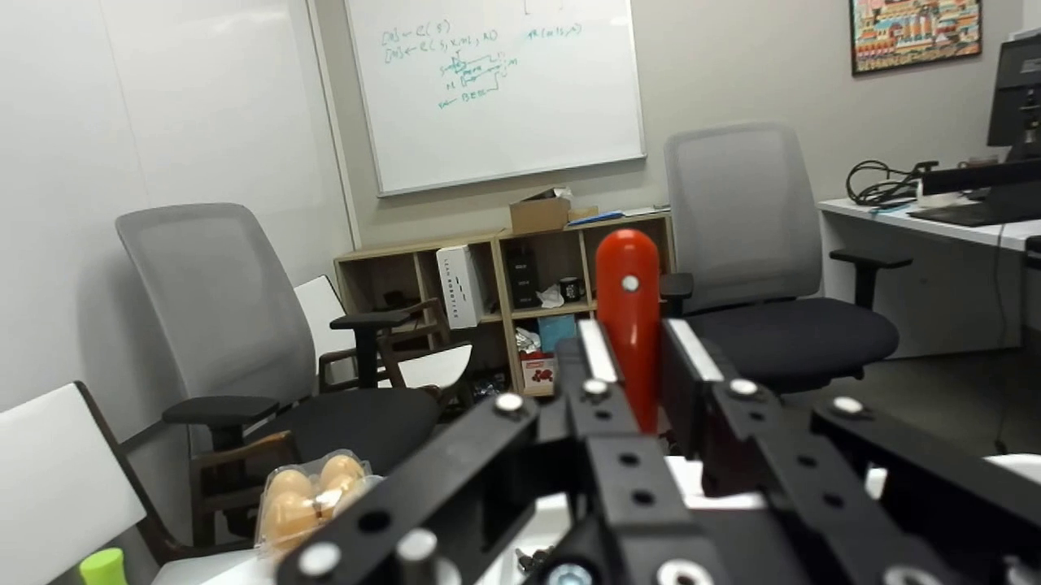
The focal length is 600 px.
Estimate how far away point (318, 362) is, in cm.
195.8
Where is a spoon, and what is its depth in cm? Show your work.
Location: (628, 261)
Opposite edges: (605, 331), (659, 330)
Size in pixels = √((659 - 605)² + (331 - 330)²) = 54 px
True size ≈ 1.5 cm
Depth = focal length · true size / size in pixels = 600 · 1.5 / 54 = 16.7 cm
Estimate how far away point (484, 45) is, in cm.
288.7
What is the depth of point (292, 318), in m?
1.812
